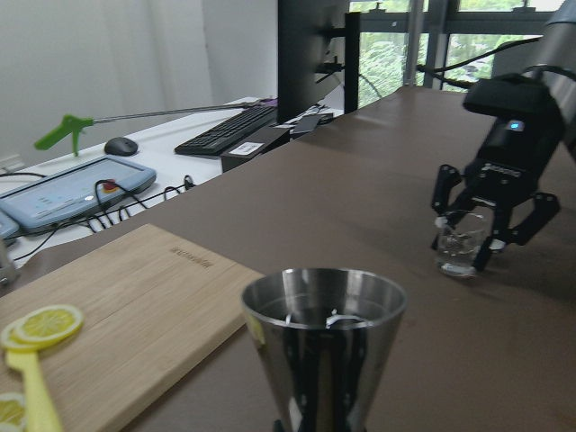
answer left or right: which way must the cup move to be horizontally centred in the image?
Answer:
left
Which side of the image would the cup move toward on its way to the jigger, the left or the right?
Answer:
left
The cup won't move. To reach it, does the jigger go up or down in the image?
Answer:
up
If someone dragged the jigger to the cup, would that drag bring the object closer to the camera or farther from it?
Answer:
farther
